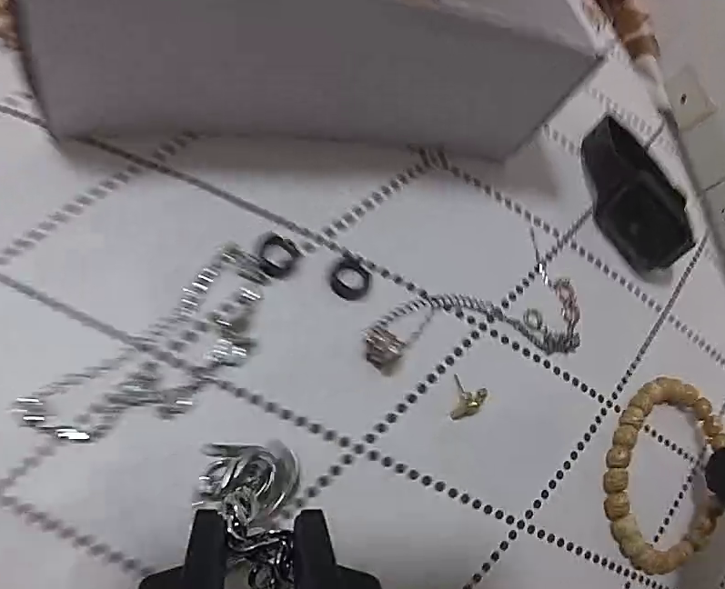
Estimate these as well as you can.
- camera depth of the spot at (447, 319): 188 millimetres
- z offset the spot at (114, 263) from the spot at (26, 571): 41 millimetres
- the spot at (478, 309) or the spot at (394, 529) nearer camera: the spot at (394, 529)
